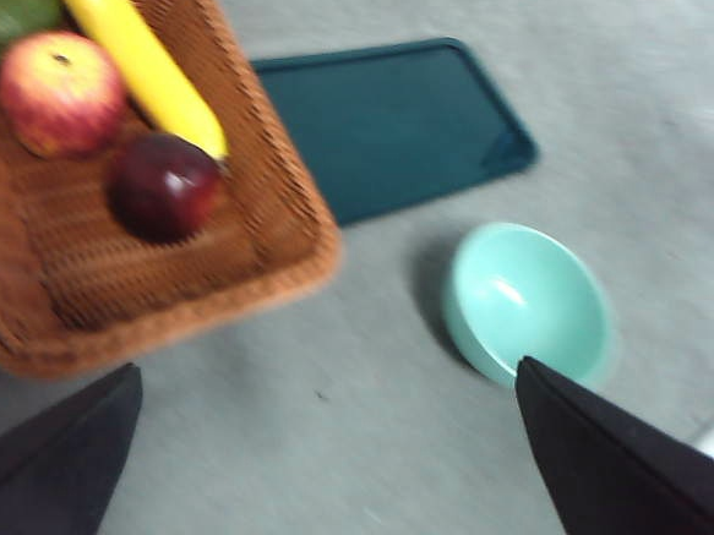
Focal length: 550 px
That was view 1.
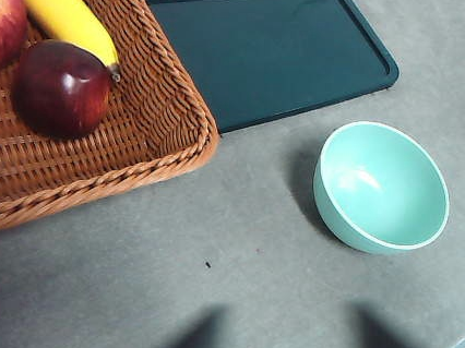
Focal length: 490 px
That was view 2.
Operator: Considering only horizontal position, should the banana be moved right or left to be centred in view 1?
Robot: right
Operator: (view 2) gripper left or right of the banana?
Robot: right
